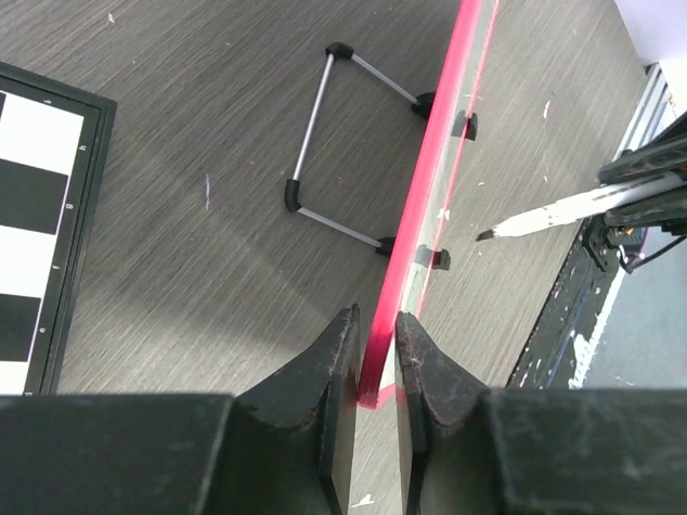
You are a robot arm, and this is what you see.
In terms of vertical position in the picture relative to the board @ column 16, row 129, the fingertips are further down.
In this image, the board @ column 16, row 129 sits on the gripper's left.
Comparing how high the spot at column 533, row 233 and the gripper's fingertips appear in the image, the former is higher.
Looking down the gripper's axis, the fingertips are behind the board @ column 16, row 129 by 0.14 m.
